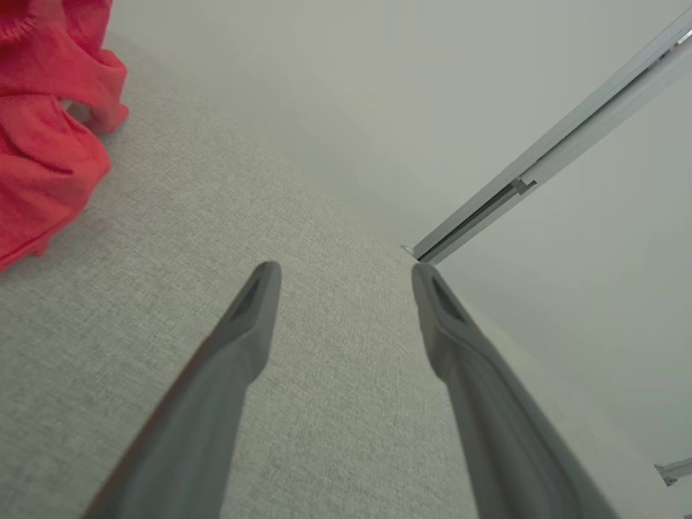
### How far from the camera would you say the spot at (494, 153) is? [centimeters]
I'd say 62.2 centimeters.

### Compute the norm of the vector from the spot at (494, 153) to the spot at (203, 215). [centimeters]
The distance is about 54.9 centimeters.

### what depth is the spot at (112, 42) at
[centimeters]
Approximately 32.3 centimeters.

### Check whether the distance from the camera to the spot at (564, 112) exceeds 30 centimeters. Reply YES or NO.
YES.

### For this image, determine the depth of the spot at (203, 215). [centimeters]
It's about 24.9 centimeters away.

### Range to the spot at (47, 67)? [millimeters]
The camera is 151 millimeters from the spot at (47, 67).

